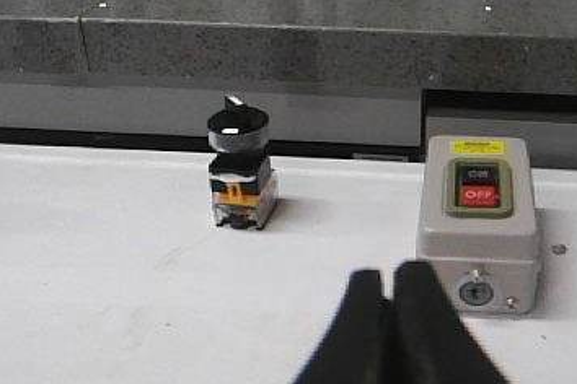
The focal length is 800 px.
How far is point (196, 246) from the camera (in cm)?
45.6
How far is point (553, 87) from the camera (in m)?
0.500
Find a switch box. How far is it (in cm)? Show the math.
Pixel: (478, 223)
Edges: (420, 222), (537, 227)
Apparent size = √((537 - 420)² + (227 - 222)²) = 117 px
Real size ≈ 5.6 cm
Distance from the camera = focal length · real size / apparent size = 800 · 5.6 / 117 = 38.3 cm
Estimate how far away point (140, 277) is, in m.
0.431
